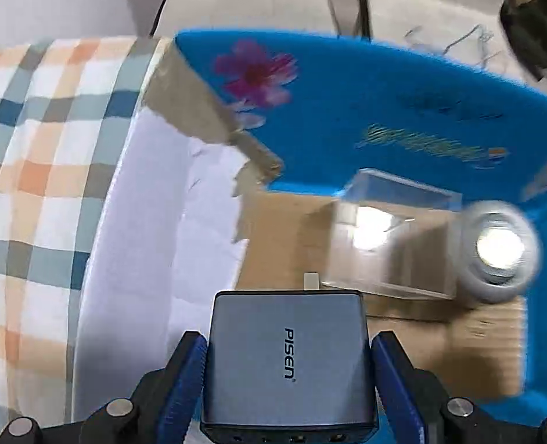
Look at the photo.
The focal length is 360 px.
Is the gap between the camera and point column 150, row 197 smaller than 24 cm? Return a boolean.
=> true
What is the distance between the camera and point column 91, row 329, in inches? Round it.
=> 5 in
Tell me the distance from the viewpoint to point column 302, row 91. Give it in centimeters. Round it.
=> 19 cm
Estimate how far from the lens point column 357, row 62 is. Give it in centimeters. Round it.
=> 17 cm
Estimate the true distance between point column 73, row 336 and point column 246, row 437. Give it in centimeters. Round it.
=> 20 cm
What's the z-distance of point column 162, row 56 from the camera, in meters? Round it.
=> 0.17 m
